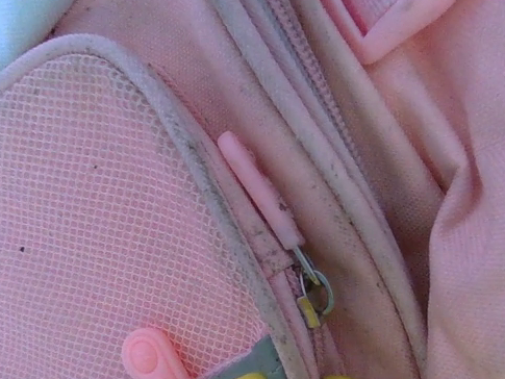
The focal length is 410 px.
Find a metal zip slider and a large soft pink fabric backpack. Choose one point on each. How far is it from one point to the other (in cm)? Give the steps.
Metal zip slider: at (317, 300), depth ≈ 8.8 cm
Large soft pink fabric backpack: at (199, 161), depth ≈ 8.4 cm
Difference in the image plane ≈ 3.8 cm
Depth difference = 8.8 - 8.4 = 0.4 cm
Distance = sqrt(difference in the image plane^2 + depth difference^2) = sqrt(3.8^2 + 0.4^2) = 3.8 cm
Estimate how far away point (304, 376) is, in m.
0.08
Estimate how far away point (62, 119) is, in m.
0.09
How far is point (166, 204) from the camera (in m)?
0.09
